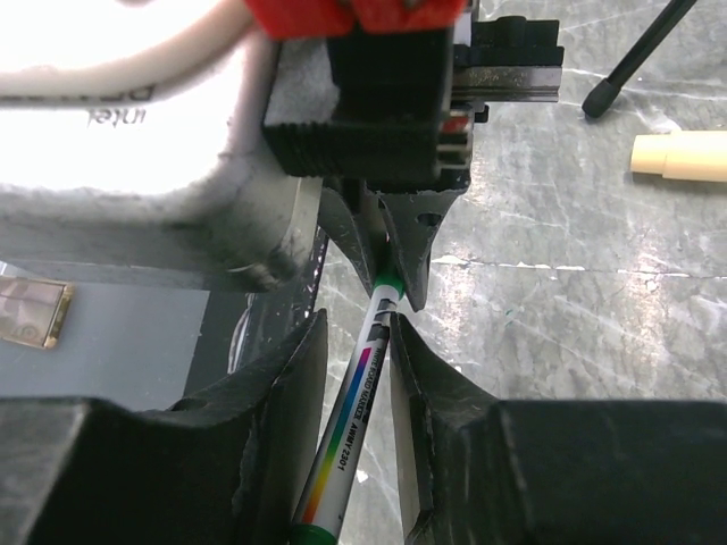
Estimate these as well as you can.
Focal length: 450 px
(1) In the left-right direction, how far is the marker from the fingers in centimeters?
Solution: left 0.5 centimetres
(2) I want to know how far the marker is from the camera.
a: 9.7 centimetres b: 14.5 centimetres
Solution: a: 9.7 centimetres
